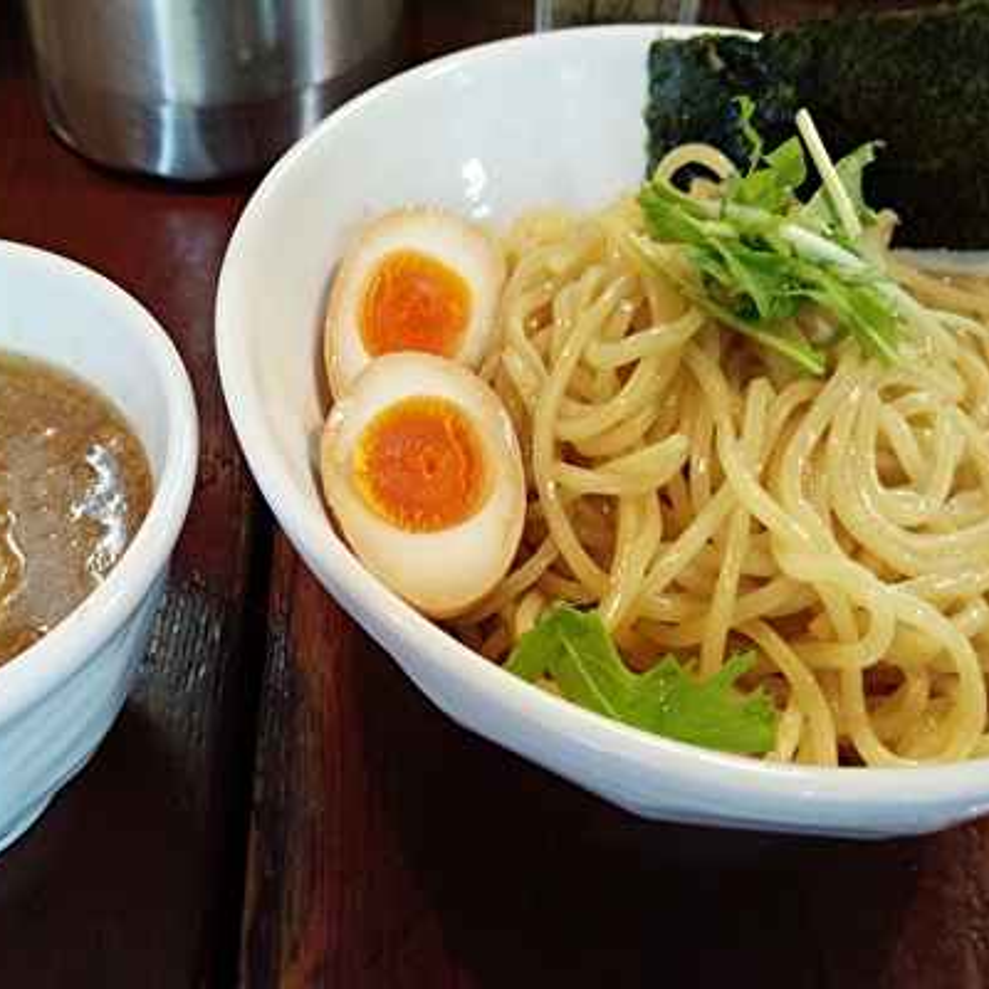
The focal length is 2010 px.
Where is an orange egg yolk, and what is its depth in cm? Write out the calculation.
Pixel: (421, 466)
Edge pixels: (399, 401), (443, 527)
Apparent size = √((443 − 399)² + (527 − 401)²) = 133 px
True size ≈ 2.8 cm
Distance = focal length × true size ÷ apparent size = 2010 × 2.8 ÷ 133 = 42.3 cm
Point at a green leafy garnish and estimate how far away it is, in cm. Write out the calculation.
Pixel: (649, 691)
Edge pixels: (520, 641), (775, 733)
Apparent size = √((775 − 520)² + (733 − 641)²) = 271 px
True size ≈ 5.0 cm
Distance = focal length × true size ÷ apparent size = 2010 × 5.0 ÷ 271 = 37.1 cm
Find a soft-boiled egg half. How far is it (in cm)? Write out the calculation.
Pixel: (426, 480)
Edge pixels: (391, 354), (461, 609)
Apparent size = √((461 − 391)² + (609 − 354)²) = 264 px
True size ≈ 5.4 cm
Distance = focal length × true size ÷ apparent size = 2010 × 5.4 ÷ 264 = 41.1 cm
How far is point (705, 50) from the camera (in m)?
0.47
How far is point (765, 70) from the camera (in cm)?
46.7
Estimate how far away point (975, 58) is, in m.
0.45
